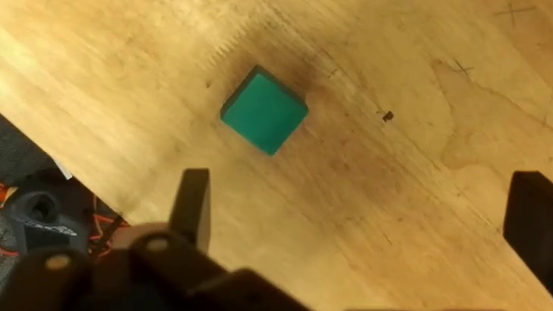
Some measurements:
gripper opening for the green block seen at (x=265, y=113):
36 mm
